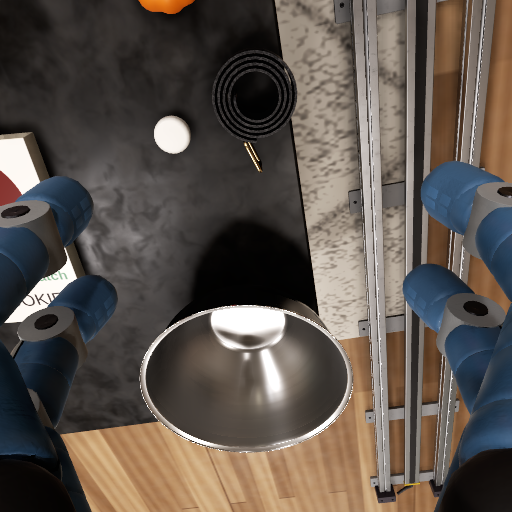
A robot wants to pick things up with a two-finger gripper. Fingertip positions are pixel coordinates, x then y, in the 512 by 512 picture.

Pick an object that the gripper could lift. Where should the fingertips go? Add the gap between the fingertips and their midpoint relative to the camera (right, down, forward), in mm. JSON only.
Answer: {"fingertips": [[207, 89], [280, 132]], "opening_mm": 90, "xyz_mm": [-12, -156, 434]}

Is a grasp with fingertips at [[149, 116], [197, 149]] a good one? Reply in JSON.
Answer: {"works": true}

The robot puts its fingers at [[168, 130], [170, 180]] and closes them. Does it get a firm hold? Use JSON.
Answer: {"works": false, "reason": "finger_hits_object"}

